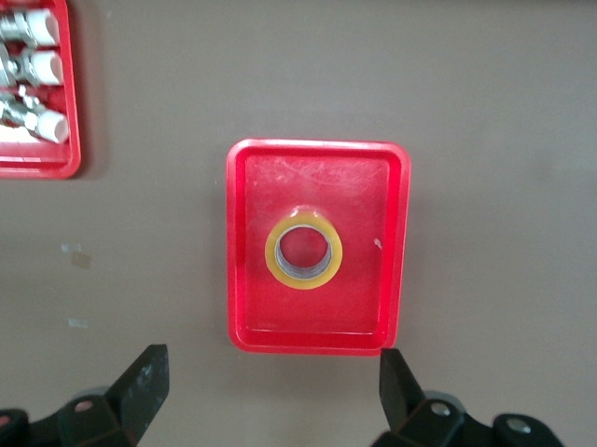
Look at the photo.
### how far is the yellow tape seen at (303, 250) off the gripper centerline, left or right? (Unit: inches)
0.8 in to the right

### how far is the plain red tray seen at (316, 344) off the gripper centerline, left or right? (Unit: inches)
1.6 in to the right

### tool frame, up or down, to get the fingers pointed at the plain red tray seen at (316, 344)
down

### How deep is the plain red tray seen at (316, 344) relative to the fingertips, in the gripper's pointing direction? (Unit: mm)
400 mm

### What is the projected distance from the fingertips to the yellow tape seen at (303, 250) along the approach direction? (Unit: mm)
410 mm

